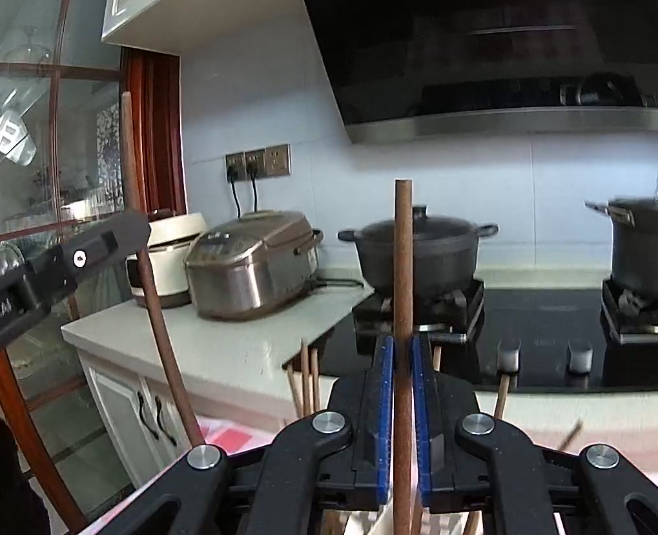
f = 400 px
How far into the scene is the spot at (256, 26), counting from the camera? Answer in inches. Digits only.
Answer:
43.7
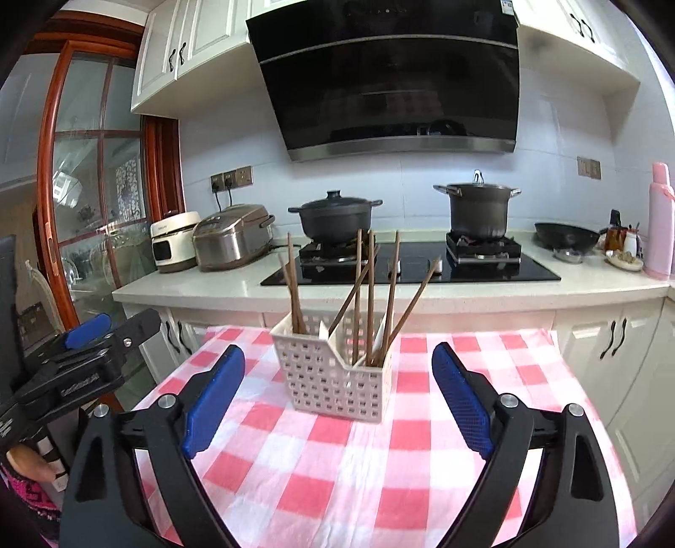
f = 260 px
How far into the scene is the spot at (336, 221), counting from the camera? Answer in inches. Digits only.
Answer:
29.1
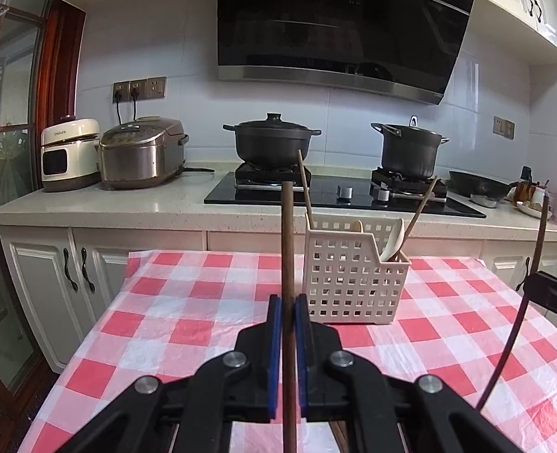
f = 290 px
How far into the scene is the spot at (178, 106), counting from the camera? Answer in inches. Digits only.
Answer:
41.8
